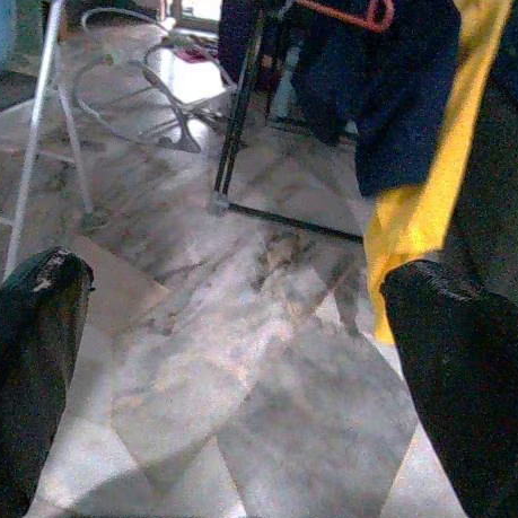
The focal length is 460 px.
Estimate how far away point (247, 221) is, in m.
1.247
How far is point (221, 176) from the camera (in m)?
1.197
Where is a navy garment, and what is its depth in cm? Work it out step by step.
Pixel: (385, 81)
Opposite edges: (376, 34), (376, 193)
Span in the image = 193 - 34 = 159 px
True span: about 22.7 cm
Depth = focal length * true span / span in the image = 460 * 22.7 / 159 = 65.7 cm
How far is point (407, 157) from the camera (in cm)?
61.1
